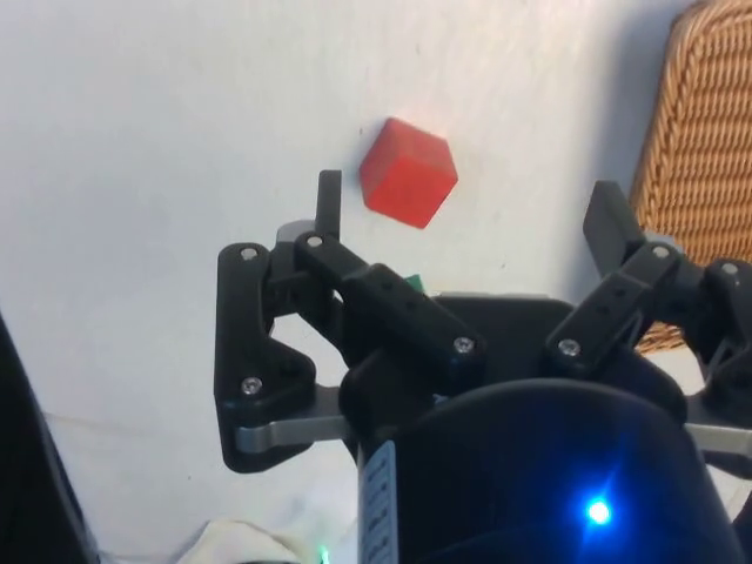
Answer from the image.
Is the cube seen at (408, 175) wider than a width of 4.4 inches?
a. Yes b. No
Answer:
b
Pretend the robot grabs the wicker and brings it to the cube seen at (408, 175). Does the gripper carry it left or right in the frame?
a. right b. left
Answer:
b
